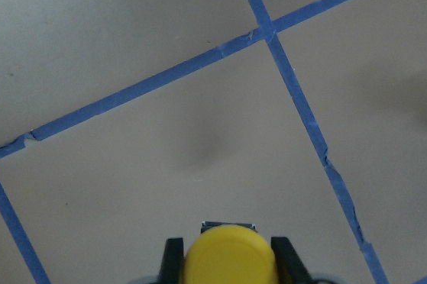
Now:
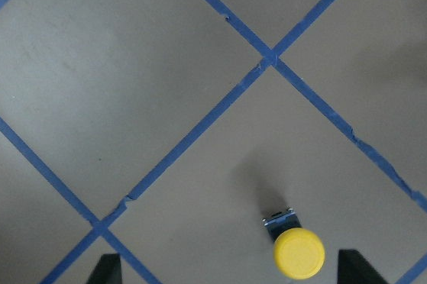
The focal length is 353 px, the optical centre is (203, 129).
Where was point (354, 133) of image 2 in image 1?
[327, 154]
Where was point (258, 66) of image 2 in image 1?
[249, 34]
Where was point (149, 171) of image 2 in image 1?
[70, 112]
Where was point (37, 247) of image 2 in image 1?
out of view
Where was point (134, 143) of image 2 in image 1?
[62, 71]
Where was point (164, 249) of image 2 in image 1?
[55, 213]
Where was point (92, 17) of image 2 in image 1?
out of view
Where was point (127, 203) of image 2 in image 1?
[27, 141]
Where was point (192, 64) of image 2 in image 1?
[170, 1]
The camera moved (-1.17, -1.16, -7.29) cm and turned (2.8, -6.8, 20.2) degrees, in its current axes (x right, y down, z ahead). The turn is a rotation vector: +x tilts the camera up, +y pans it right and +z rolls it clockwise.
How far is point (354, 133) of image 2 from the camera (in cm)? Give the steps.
In image 1: (327, 154)
Lens distortion: small
With the camera's turn undone = (327, 154) rotated by (-2.8, 6.8, -20.2) degrees = (380, 118)
Parallax in x = 380 - 354 = 26 px
Pixels from centre = 380 - 203 = 177 px
Depth = (focal length · move right - pixels from centre · move ahead) / parallax = (353 · (-1.17) - 177 · (-7.29)) / 26 = (-413.01 - (-1290.33)) / 26 = 877.32 / 26 = 33.7 cm
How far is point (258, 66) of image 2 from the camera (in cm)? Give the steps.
In image 1: (249, 34)
Lens distortion: small
With the camera's turn undone = (249, 34) rotated by (-2.8, 6.8, -20.2) degrees = (258, 33)
Parallax in y = 33 - 66 = -33 px
Pixels from centre = 33 - 129 = -96 px
Depth = (focal length · move down - pixels from centre · move ahead) / parallax = (353 · (-1.16) - (-96) · (-7.29)) / (-33) = (-409.48 - 699.84) / (-33) = -1109.32 / (-33) = 33.6 cm
